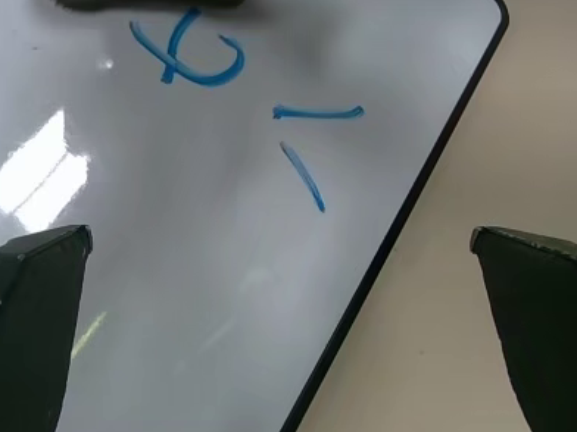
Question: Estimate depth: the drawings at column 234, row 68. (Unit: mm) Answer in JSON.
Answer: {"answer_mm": 199}

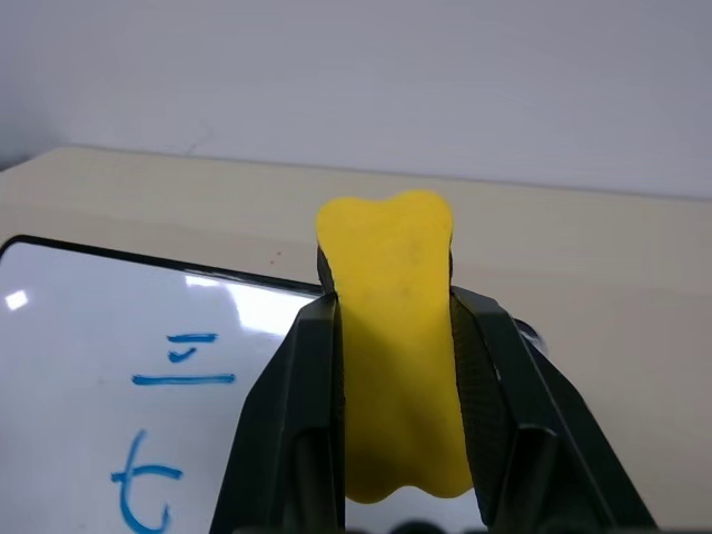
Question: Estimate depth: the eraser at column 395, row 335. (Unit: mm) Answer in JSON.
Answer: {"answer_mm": 92}

